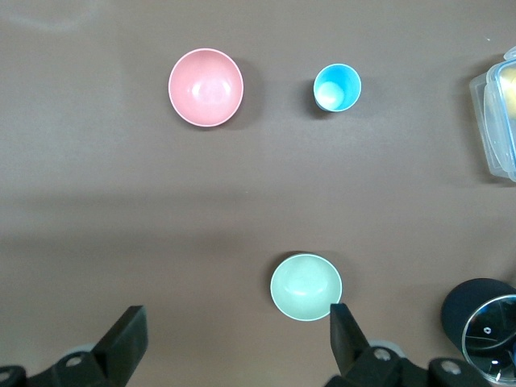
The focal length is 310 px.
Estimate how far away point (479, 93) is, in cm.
56.0
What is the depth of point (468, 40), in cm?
55.6
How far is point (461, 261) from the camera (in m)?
0.614
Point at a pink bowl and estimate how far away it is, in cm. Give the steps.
Pixel: (205, 82)
Edge pixels: (205, 48), (205, 126)
Size in pixels = 126 - 48 = 78 px
Physical size ≈ 13.7 cm
Distance = focal length · physical size / size in pixels = 310 · 13.7 / 78 = 54.4 cm
